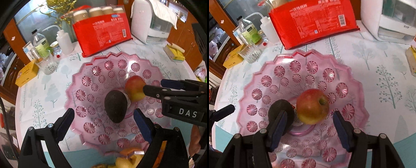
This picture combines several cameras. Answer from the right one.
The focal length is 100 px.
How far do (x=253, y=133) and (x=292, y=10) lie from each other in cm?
34.4

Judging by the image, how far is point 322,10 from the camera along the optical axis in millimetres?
224

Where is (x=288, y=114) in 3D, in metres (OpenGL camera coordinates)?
(-0.046, -0.059, -0.171)

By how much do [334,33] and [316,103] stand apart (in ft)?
0.84

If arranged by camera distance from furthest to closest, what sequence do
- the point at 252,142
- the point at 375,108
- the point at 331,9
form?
the point at 331,9, the point at 375,108, the point at 252,142

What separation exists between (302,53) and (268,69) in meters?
0.10

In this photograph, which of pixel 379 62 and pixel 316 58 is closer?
pixel 316 58

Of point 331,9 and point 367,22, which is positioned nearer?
point 331,9

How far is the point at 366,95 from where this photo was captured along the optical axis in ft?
0.66

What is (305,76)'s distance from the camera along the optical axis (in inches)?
8.87

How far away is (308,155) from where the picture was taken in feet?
0.47

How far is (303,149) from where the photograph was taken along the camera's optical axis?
0.517 ft

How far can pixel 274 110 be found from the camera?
0.562 feet

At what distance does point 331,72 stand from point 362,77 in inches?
3.77

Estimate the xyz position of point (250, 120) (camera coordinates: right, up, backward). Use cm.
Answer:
(-15.2, -8.7, -18.2)

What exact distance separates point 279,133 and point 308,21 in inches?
11.46

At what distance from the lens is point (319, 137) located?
0.562ft

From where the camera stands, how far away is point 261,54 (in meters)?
0.36

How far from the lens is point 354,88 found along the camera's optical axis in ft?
0.50

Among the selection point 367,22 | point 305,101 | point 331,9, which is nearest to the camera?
point 305,101

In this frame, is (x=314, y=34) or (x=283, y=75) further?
(x=314, y=34)

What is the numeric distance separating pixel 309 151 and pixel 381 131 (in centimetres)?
16.5

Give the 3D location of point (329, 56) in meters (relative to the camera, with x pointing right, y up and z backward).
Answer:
(0.034, 0.056, -0.183)
